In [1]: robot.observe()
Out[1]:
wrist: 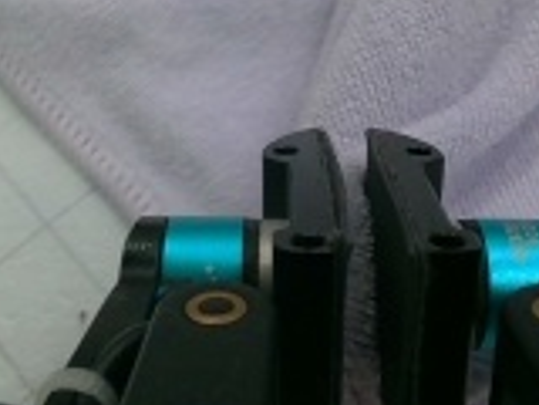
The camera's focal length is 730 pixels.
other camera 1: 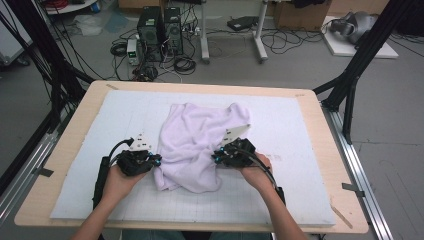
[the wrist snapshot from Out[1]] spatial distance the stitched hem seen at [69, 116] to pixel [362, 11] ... 6.4 cm.
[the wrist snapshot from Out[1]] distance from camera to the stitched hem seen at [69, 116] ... 14.9 cm.
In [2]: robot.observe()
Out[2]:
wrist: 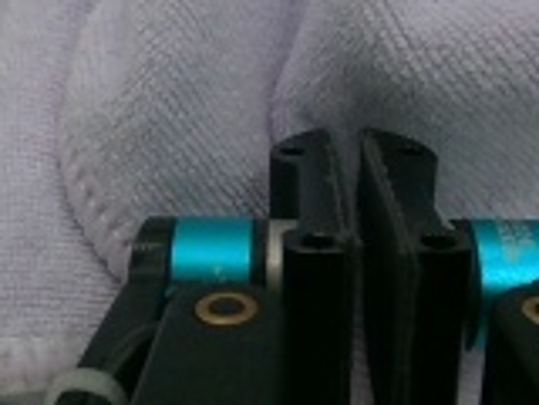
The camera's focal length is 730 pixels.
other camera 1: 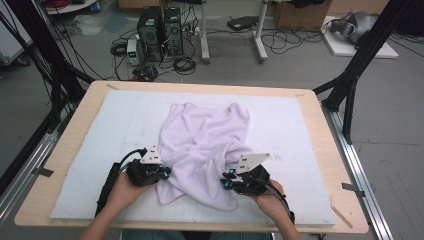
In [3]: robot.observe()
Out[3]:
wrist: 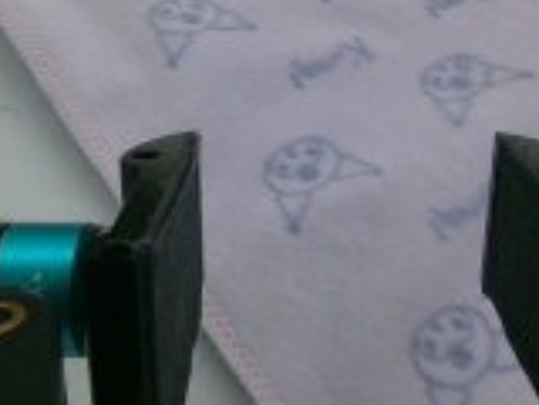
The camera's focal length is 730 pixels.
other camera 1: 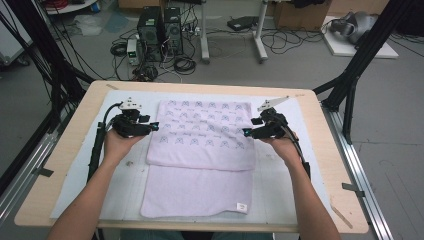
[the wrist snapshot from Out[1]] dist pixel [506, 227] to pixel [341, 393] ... 2.8 cm.
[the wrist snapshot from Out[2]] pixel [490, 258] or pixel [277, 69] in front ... Pixel [490, 258].
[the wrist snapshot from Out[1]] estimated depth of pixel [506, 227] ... 8.7 cm.
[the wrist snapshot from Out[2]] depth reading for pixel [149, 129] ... 9.6 cm.
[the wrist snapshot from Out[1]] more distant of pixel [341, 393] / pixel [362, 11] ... Pixel [362, 11].
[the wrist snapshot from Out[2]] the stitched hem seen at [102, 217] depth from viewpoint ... 9.7 cm.
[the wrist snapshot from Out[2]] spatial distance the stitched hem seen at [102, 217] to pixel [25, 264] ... 1.2 cm.
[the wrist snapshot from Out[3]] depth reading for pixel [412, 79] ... 21.6 cm.
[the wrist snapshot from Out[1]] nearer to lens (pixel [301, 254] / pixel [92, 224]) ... Pixel [301, 254].
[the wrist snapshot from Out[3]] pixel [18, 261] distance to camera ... 8.0 cm.
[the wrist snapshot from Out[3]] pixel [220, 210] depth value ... 19.2 cm.
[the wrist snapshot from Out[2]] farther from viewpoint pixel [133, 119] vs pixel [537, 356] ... Pixel [133, 119].
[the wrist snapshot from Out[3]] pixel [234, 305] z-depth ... 17.9 cm.
